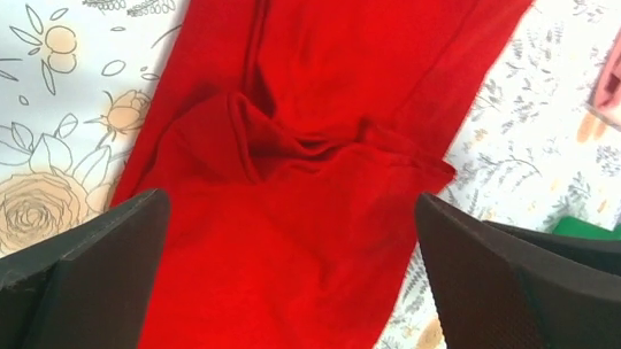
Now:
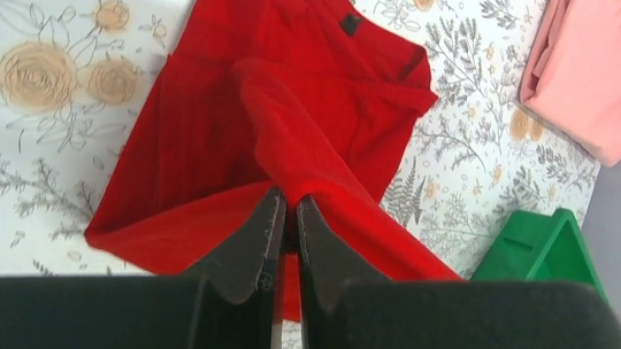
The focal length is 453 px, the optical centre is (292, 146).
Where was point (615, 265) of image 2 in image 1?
out of view
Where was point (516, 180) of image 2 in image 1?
[571, 186]
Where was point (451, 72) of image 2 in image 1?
[528, 89]
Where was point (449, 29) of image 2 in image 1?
[534, 38]
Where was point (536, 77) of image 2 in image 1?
[616, 78]
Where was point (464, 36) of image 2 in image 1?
[549, 42]
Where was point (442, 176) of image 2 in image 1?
[501, 202]
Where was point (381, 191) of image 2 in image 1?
hidden
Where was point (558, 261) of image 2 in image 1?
hidden
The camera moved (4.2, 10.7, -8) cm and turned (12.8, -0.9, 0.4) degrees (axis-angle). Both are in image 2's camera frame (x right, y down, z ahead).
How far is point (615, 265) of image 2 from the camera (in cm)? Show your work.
In image 1: out of view, so can't triangulate
Depth ~ 64.9 cm
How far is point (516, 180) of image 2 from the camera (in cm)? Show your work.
In image 1: (571, 186)
Lens distortion: small
With the camera's turn undone = (571, 186) rotated by (-12.8, 0.9, -0.4) degrees = (595, 291)
Parallax in y = 291 - 180 = 111 px
Pixels from centre = 291 - 146 = 145 px
Depth = (focal length * move down - pixels from centre * move ahead) / parallax = (453 * 10.7 - 145 * (-8)) / 111 = (4847.1 - (-1160)) / 111 = 6007.1 / 111 = 54.1 cm
